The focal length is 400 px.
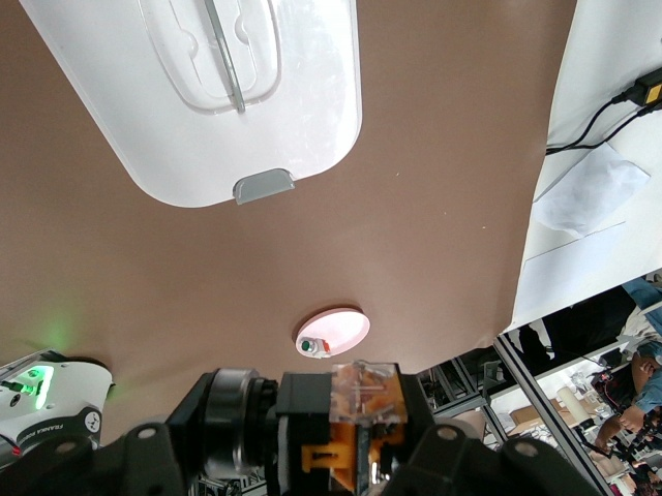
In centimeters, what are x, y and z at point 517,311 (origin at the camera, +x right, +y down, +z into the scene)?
(56.1, 18.1, 122.2)

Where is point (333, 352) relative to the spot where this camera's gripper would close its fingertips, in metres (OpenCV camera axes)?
(0.008, 0.185, 0.821)

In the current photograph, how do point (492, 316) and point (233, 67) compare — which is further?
point (492, 316)

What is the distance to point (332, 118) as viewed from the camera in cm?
39.5

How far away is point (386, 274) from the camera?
86.8 centimetres

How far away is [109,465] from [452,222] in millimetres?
777

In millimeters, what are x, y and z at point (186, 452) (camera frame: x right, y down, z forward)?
(-44, 60, 119)

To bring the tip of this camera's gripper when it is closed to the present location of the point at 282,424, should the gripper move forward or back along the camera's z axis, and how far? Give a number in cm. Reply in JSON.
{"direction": "back", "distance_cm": 4.6}

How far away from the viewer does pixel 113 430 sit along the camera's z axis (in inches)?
38.59

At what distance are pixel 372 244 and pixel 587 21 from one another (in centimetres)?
48.0

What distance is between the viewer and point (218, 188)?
41.0 centimetres

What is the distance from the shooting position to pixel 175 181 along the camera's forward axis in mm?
391

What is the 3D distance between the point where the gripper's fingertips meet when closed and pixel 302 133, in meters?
0.295

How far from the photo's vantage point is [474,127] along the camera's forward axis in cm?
65.4

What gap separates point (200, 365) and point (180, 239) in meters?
0.385

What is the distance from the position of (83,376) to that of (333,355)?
0.556 m

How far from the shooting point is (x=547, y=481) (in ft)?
0.299

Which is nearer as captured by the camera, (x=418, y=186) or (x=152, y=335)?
(x=418, y=186)

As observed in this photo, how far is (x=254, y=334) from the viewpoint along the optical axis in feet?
2.868

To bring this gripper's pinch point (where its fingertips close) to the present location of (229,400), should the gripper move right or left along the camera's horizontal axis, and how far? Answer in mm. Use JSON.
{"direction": "left", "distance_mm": 24}

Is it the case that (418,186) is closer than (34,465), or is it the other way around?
(34,465)

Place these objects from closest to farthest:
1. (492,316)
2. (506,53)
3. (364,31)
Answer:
(364,31)
(506,53)
(492,316)

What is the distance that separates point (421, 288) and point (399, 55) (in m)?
0.561

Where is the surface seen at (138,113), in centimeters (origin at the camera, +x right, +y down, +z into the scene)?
(-16.6, -11.8, 33.7)

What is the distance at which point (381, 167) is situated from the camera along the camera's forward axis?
654 millimetres

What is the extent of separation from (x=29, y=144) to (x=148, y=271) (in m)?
0.253

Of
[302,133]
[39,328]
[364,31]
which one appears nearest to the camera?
[302,133]
